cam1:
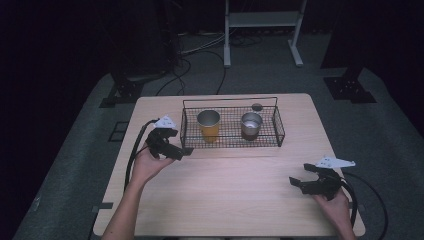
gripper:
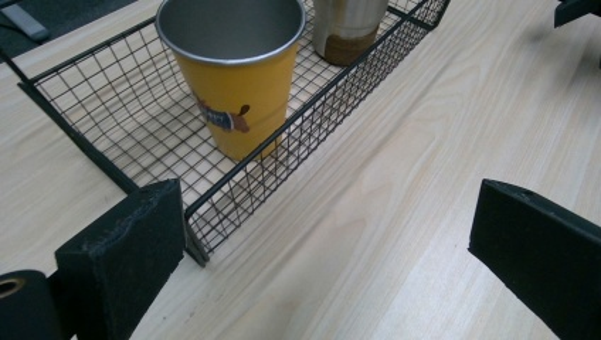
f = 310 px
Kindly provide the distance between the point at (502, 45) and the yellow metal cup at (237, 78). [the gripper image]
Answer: Estimated: 35.2 cm.
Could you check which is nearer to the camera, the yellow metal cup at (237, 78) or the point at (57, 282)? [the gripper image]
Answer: The point at (57, 282) is nearer the lens.
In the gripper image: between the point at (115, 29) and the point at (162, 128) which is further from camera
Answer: The point at (115, 29) is further away.
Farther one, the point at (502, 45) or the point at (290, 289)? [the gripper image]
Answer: That's the point at (502, 45).
